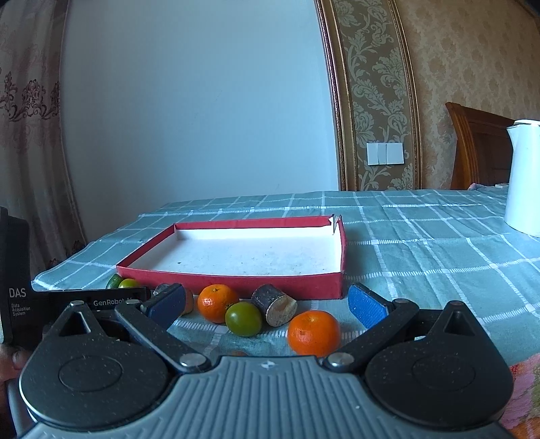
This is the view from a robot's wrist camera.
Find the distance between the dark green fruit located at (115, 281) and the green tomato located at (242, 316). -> 20.3 cm
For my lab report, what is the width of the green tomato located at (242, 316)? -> 3.4 cm
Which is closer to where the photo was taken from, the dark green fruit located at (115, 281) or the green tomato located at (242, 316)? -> the green tomato
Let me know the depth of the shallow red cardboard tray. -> 37.7 cm
